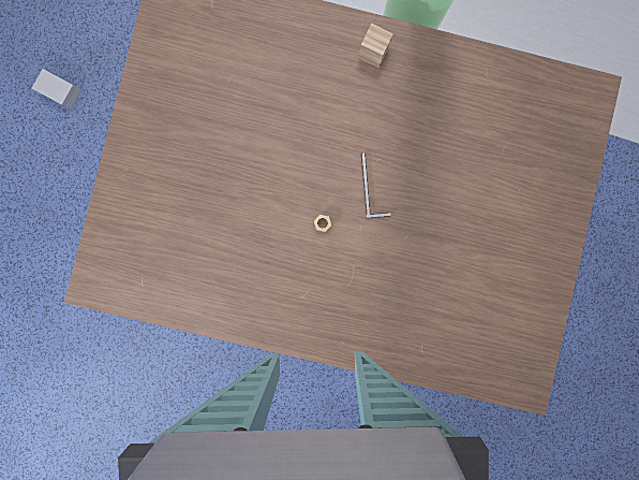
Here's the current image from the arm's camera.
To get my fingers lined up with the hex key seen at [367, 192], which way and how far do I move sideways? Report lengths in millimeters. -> right by 49 mm
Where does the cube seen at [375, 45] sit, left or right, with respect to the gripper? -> right
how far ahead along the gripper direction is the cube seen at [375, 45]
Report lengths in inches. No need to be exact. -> 9 in
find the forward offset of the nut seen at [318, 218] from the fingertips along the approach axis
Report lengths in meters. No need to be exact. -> 0.23 m
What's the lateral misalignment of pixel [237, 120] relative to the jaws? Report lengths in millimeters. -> left by 113 mm
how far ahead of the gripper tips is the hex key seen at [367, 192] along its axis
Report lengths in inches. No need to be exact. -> 9 in
